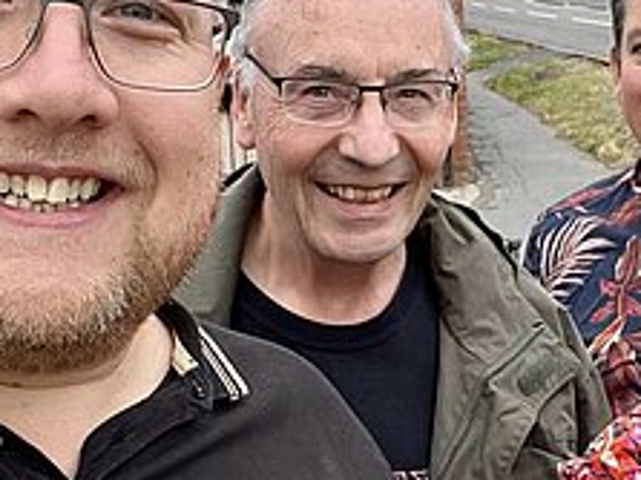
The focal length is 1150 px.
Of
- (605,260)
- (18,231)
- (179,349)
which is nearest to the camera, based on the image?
(18,231)

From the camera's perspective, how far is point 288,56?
220 cm

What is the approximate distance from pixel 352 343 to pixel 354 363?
4 cm

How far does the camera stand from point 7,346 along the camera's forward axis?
137 centimetres

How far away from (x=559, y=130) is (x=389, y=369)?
11555 mm

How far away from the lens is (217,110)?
60.9 inches

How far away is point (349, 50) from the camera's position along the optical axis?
2166 mm

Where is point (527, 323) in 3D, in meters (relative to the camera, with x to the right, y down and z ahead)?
(0.40, 0.16, 2.18)

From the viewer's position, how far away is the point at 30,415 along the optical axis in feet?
4.74

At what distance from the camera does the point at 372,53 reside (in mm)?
2165

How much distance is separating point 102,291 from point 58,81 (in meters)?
0.25

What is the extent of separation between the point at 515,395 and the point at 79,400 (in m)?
0.89

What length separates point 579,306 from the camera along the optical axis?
261cm

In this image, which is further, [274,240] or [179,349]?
[274,240]

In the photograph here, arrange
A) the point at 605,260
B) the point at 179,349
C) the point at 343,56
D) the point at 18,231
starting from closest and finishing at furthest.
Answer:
1. the point at 18,231
2. the point at 179,349
3. the point at 343,56
4. the point at 605,260

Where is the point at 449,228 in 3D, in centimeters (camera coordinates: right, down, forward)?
(26, -2, 235)

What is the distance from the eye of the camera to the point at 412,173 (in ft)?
7.33

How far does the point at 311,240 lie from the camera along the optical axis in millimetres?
2196

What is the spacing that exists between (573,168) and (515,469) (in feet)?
29.9

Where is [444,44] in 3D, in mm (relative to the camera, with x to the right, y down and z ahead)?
(243, -381, 2254)

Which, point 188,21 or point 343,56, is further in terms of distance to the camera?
point 343,56

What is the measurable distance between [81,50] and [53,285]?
0.27 metres

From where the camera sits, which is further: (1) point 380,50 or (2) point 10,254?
(1) point 380,50
